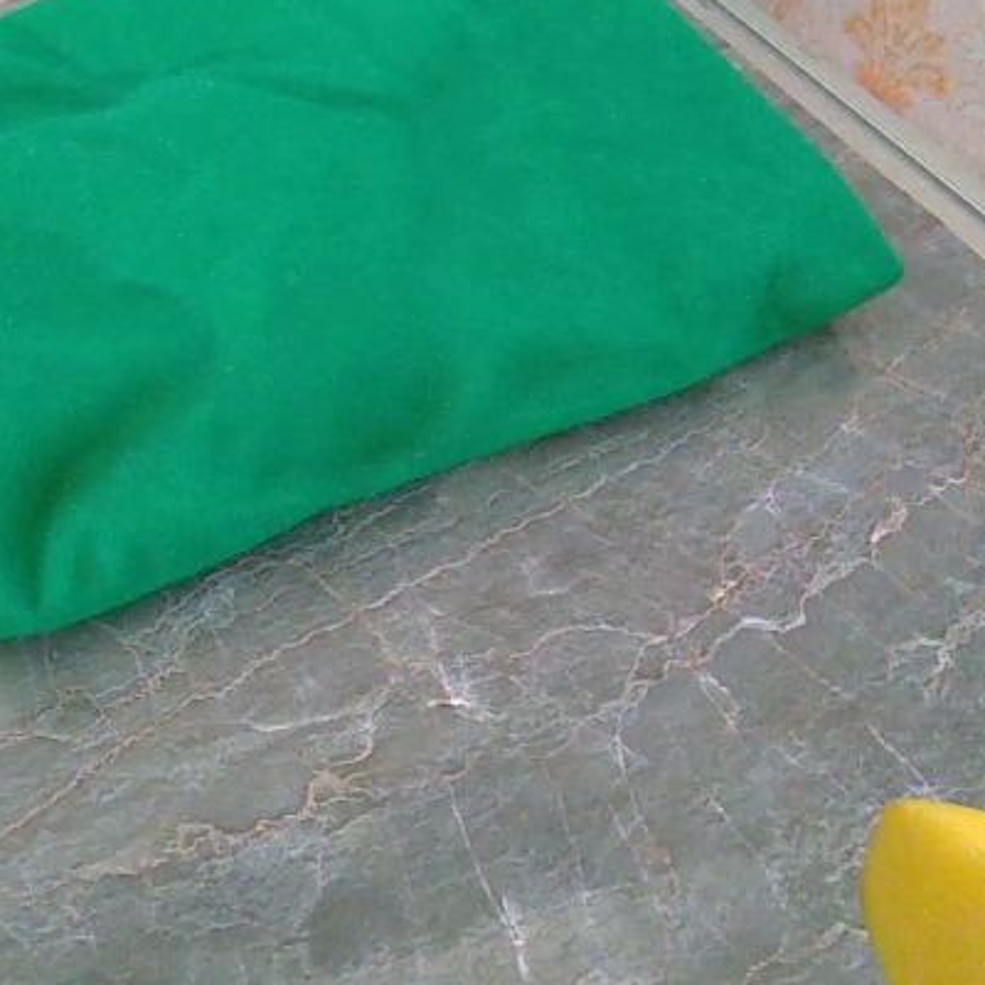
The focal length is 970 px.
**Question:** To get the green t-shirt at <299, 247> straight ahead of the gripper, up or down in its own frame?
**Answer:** In the end effector's frame, the vertical direction toward the green t-shirt at <299, 247> is up.

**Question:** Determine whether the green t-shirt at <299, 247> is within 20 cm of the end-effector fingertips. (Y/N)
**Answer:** Y

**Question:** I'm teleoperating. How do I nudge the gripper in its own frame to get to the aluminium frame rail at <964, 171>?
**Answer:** Go 18.3 cm right, 3.0 cm up and 24.5 cm forward.

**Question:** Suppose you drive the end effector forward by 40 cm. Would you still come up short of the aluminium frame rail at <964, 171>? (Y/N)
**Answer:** N

